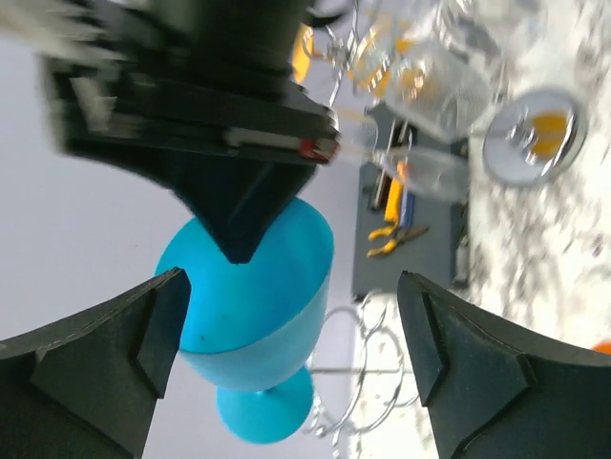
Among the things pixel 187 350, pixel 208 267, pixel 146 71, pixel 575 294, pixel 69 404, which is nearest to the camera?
pixel 69 404

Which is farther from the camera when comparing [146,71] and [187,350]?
[187,350]

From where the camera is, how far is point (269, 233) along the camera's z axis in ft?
0.666

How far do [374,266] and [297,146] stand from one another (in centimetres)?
64.7

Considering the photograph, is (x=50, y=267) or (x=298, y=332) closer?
(x=298, y=332)

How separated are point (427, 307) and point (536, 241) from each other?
1.563 ft

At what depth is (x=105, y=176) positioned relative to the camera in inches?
27.38

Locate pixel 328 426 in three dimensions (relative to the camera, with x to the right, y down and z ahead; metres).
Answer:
(0.044, 0.415, 0.802)

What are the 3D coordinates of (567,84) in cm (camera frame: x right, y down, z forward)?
(35.7, -20.6, 51.0)

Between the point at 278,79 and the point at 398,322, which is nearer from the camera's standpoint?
the point at 278,79

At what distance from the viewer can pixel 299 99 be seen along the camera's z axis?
0.142 metres

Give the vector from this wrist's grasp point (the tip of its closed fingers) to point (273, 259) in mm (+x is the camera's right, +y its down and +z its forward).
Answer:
(-12, -5, 49)

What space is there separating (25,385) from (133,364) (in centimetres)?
4.2

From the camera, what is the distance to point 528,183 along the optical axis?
20.90 inches

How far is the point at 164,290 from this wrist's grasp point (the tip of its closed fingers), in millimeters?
47

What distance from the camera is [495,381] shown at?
0.254 ft

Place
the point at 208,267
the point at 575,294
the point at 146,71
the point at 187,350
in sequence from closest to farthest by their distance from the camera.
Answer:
the point at 146,71 → the point at 187,350 → the point at 208,267 → the point at 575,294

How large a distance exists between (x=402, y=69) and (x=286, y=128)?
9.15 inches

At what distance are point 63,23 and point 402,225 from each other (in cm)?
62.9

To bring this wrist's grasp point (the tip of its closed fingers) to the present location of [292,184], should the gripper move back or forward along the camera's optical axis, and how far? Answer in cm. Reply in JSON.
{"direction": "forward", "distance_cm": 2.8}

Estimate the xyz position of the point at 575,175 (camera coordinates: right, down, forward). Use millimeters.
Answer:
(345, -76, 479)

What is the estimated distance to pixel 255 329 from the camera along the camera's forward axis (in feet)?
0.555

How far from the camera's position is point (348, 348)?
852mm

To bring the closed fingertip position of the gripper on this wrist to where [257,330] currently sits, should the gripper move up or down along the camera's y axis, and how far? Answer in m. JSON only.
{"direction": "down", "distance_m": 0.024}

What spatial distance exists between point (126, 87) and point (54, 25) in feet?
0.107

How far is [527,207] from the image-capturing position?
1.745 ft

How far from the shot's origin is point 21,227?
0.628 m
